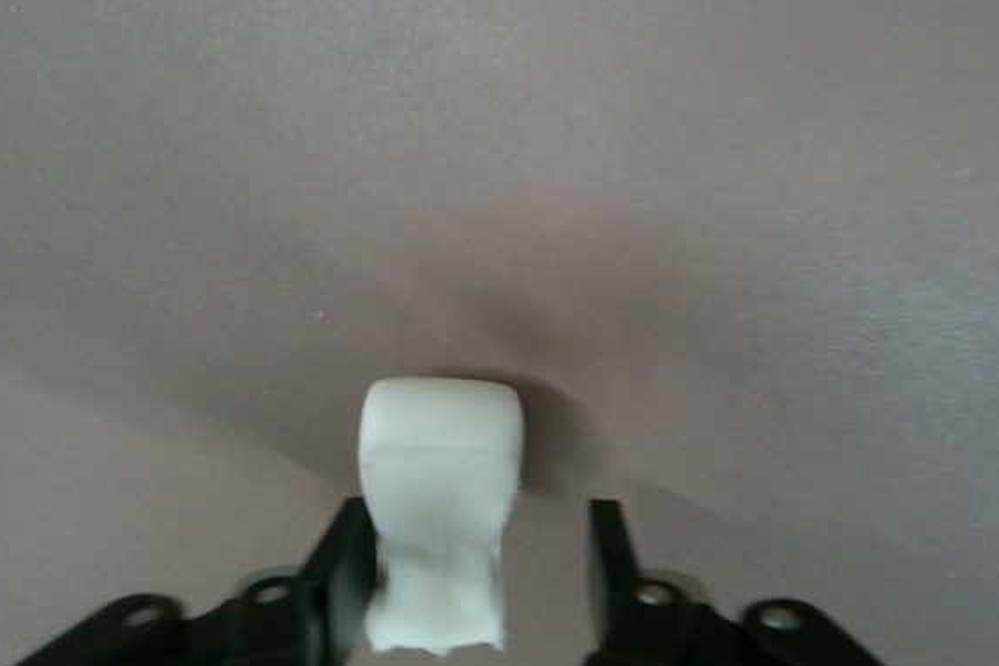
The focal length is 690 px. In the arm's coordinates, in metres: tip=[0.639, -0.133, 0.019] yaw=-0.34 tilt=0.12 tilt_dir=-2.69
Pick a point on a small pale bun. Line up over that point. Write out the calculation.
Small pale bun: at (438, 474)
Going straight down, the gripper lands at: (479, 561)
Gap right in the image ≈ -0.006 m
Gap up in the image ≈ 0.029 m
Image right, in the arm's axes = (cos(yaw), sin(yaw)) = (cos(-0.34), sin(-0.34)) = (0.943, -0.333)
Image up, in the arm's axes = (-sin(yaw), cos(yaw)) = (0.333, 0.943)
Move = gap right × image right + gap up × image up = -0.006 × (0.943, -0.333) + 0.029 × (0.333, 0.943) = (0.004, 0.029) m
Goal = tip + move = (0.639, -0.133) + (0.004, 0.029) = (0.643, -0.104) m
Length of the move = √(0.004² + 0.029²) = 0.029 m
Lined up before the move (within 0.02 m)? 0.029 ≥ 0.02, so no
